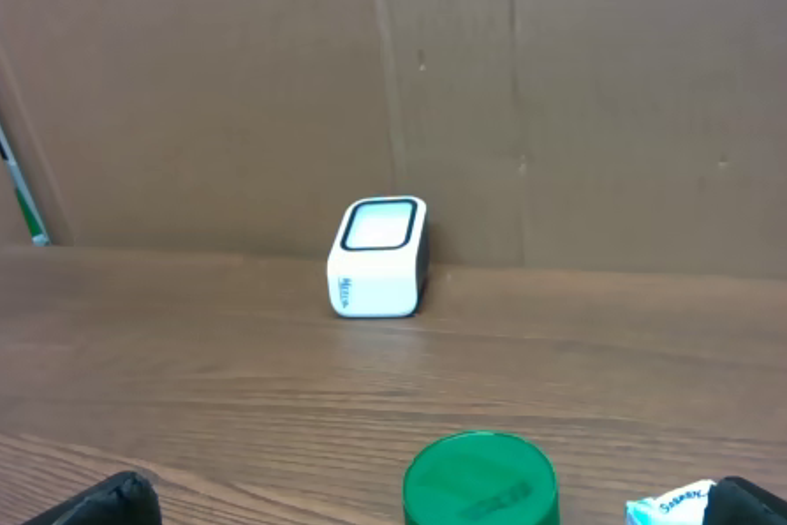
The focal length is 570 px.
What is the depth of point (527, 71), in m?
0.56
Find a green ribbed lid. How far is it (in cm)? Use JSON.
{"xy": [481, 481], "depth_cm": 23.9}
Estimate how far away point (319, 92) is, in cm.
65.3
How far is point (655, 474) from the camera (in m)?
0.34
